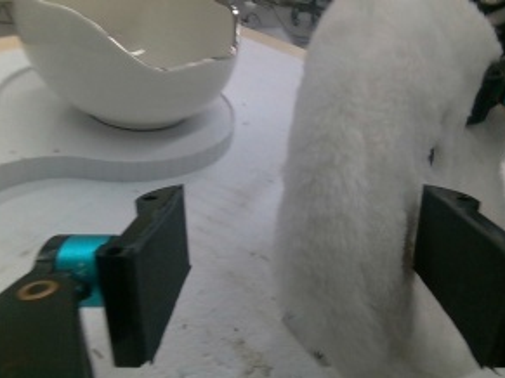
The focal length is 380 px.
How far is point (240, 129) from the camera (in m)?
0.319
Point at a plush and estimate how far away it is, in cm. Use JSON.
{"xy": [360, 302], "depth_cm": 11.1}
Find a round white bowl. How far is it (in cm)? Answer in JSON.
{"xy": [101, 47], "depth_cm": 19.5}
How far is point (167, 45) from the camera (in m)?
0.299
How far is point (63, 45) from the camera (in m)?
0.200
